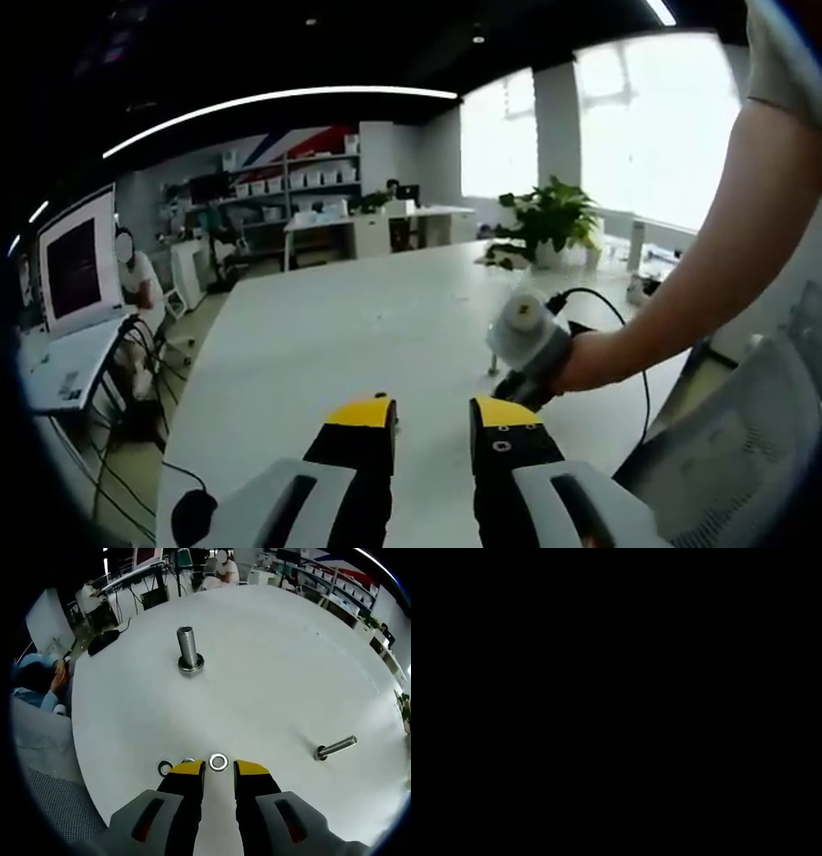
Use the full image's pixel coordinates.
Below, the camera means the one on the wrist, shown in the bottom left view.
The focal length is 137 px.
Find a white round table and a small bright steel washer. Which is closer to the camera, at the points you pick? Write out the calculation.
White round table: pixel (276, 671), depth ≈ 18.6 cm
Small bright steel washer: pixel (219, 761), depth ≈ 12.6 cm
Comparison: 12.6 < 18.6
Closer: small bright steel washer
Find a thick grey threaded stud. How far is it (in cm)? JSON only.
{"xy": [189, 649], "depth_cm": 14.9}
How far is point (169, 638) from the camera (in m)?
0.237
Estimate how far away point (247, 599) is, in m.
0.377
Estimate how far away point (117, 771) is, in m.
0.115
